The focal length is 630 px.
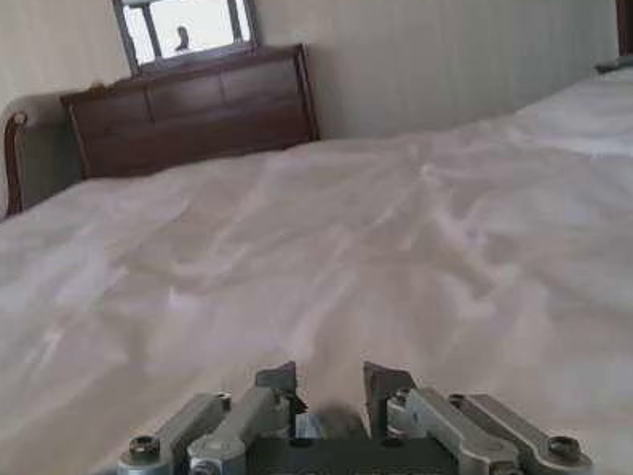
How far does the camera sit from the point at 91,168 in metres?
3.012

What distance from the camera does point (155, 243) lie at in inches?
31.66

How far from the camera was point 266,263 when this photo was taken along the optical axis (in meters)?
0.657

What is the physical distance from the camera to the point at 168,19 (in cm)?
323.7

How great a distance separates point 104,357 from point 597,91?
3.077 feet

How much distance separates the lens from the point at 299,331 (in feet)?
1.582

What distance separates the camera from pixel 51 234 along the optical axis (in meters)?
1.061

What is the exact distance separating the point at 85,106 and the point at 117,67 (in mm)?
493

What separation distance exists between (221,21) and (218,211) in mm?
2545

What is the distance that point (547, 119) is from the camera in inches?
45.33

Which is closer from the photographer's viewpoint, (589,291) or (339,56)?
(589,291)

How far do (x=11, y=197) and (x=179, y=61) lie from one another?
1113 mm

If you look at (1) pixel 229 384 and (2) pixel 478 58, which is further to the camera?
(2) pixel 478 58

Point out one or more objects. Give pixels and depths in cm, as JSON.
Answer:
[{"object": "quilt", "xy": [437, 237], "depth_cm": 67.1}]

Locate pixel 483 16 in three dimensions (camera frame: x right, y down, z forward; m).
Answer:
(0.851, -1.127, 3.206)

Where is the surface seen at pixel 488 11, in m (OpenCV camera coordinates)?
(0.873, -1.148, 3.197)

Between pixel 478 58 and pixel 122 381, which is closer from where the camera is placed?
pixel 122 381

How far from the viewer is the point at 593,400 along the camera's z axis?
1.147 ft
